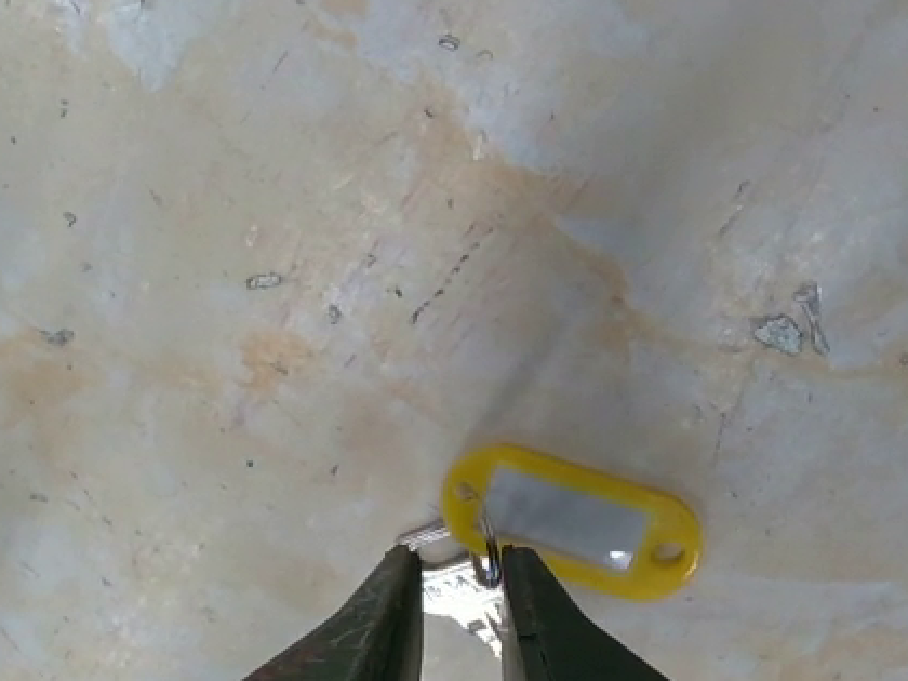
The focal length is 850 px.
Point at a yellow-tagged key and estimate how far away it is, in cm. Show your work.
Location: (608, 535)
Edge pixels: (443, 484), (696, 558)
Apparent size = √((696 - 443)² + (558 - 484)²) = 264 px
Real size ≈ 4.9 cm
Distance from the camera = focal length × real size / apparent size = 850 × 4.9 / 264 = 15.8 cm
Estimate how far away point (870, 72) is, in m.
0.117
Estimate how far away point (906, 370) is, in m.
0.136
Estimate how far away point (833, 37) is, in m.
0.116
